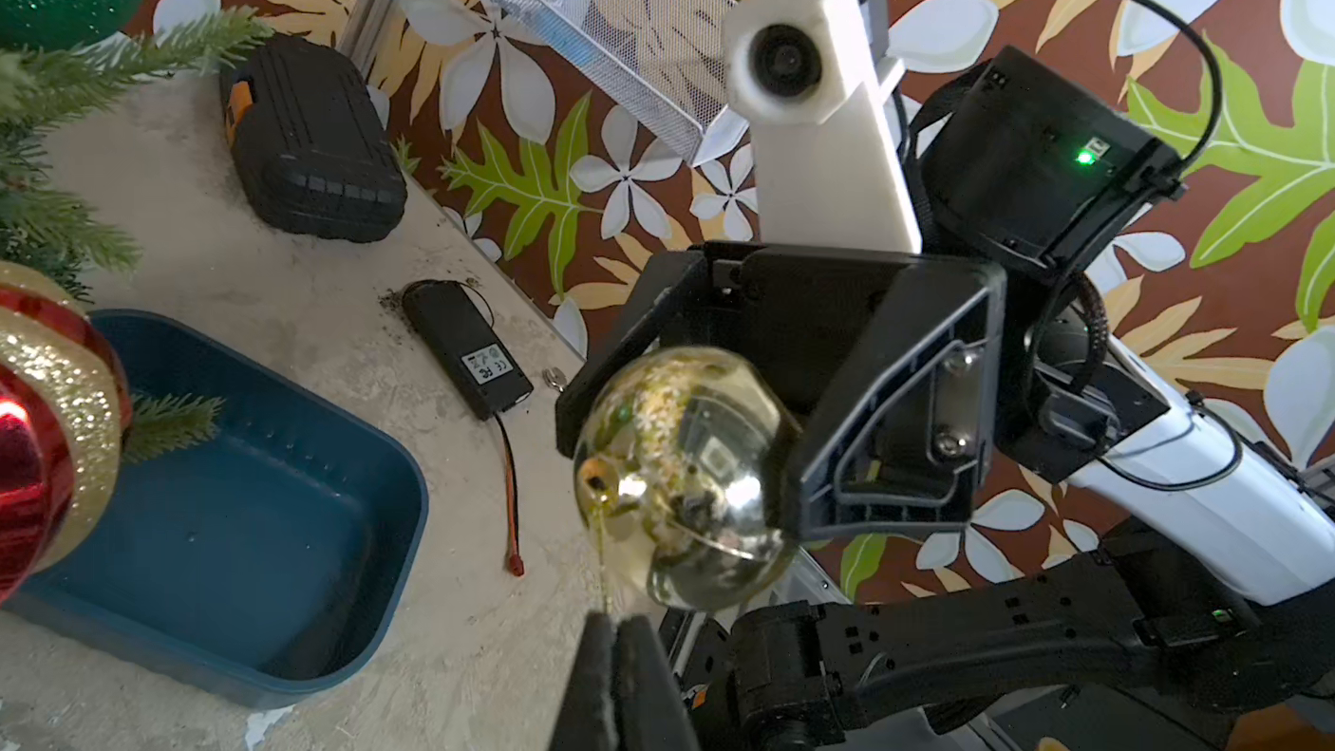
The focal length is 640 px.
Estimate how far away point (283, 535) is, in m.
0.432
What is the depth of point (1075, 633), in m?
0.399
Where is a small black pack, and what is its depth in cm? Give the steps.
Pixel: (466, 346)
Edge pixels: (420, 281), (512, 407)
Size in pixels = sqrt((512 - 420)^2 + (407 - 281)^2) = 156 px
Real size ≈ 15.2 cm
Depth = focal length * real size / size in pixels = 640 * 15.2 / 156 = 62.4 cm
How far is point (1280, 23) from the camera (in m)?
0.484
